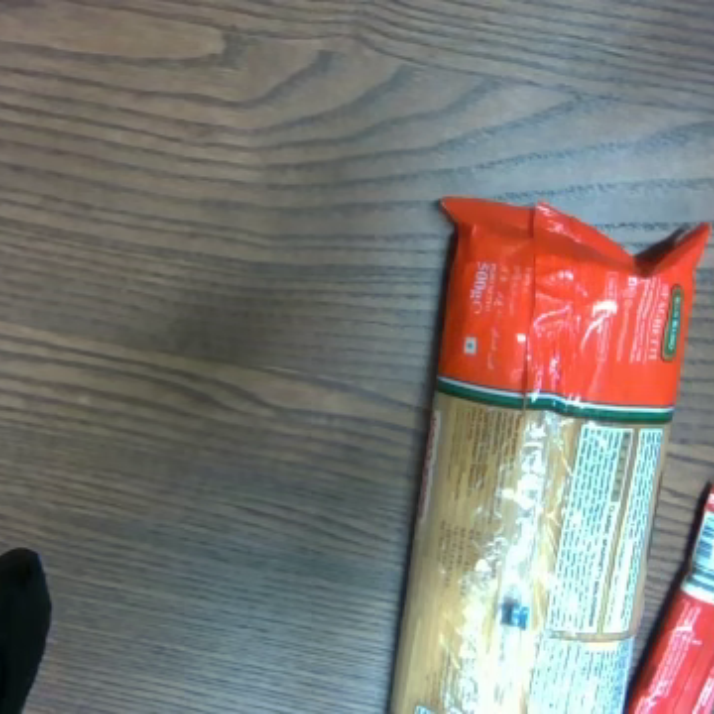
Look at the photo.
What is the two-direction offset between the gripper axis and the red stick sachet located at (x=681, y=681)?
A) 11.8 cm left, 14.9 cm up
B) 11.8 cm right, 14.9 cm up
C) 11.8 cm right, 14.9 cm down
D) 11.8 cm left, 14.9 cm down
C
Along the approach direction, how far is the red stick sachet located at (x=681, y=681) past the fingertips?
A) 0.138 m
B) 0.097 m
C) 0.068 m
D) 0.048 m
B
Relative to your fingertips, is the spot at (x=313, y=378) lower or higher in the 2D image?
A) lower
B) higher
B
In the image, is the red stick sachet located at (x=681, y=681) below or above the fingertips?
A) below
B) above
A
